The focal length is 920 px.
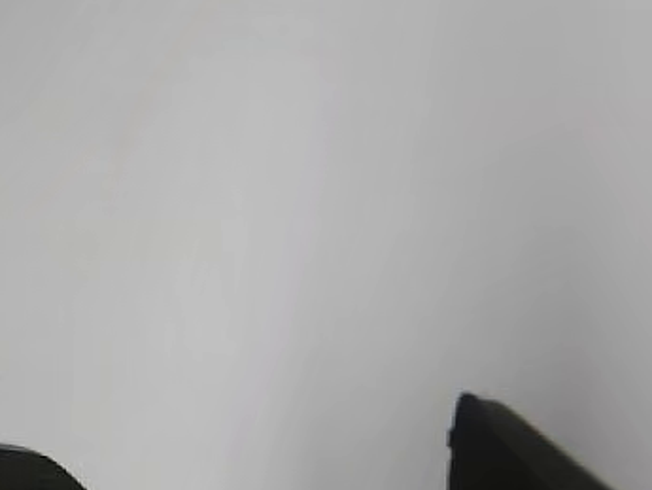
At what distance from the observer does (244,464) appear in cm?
36.1

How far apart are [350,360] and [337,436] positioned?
3.1 centimetres

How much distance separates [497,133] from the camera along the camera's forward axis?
1.349ft

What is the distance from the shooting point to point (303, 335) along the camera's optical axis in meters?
0.38

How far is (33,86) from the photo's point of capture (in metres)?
0.43

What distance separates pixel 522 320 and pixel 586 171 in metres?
0.07

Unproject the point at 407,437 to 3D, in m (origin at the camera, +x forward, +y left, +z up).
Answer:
(0.363, -0.031, -0.075)

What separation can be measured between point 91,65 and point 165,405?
0.558 ft

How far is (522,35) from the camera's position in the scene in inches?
16.89

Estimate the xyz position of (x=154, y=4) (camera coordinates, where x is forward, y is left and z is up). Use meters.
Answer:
(0.446, 0.083, 0.116)

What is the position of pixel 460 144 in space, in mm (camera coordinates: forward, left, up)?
(410, -57, 43)

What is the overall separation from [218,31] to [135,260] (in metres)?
0.12

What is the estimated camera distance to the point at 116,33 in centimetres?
44.1

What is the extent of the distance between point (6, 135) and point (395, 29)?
0.19 metres

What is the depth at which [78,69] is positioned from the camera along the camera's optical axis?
1.424 ft

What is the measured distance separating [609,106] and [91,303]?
236 mm

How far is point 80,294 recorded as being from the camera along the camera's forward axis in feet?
1.28

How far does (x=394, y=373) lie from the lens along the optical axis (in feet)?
1.22
